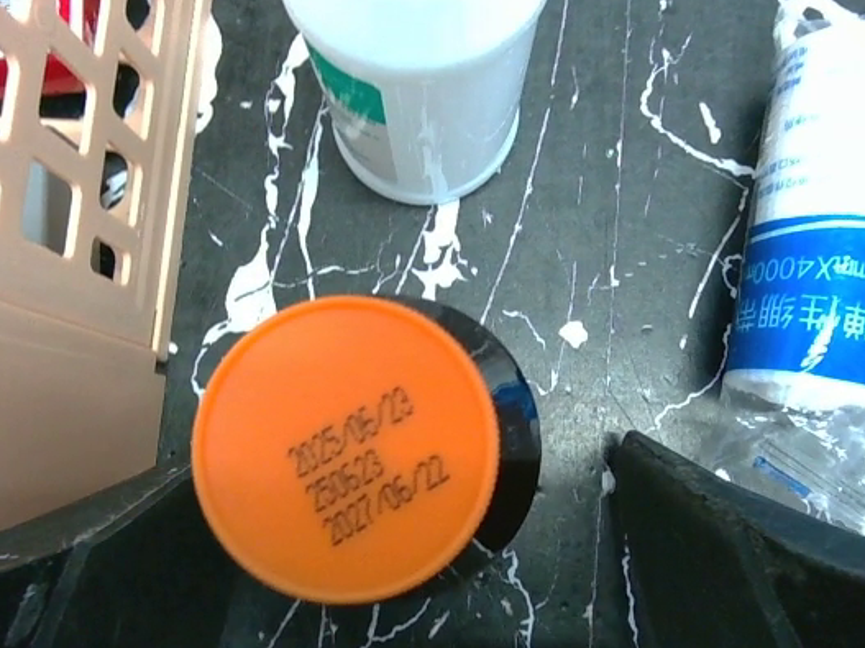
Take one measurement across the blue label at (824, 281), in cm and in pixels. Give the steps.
Physical span: about 3.2 cm
Edge pixels: (812, 371), (833, 216)
Span in the image = sqrt((833 - 812)^2 + (371 - 216)^2) = 156 px
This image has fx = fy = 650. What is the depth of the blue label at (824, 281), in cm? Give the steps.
Distance = focal length * physical span / span in the image = 650 * 3.2 / 156 = 13.3 cm
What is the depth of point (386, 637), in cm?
15.0
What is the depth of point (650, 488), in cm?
12.5
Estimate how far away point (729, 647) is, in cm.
9.2
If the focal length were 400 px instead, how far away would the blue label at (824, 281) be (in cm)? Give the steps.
Distance = focal length * physical span / span in the image = 400 * 3.2 / 156 = 8.2 cm
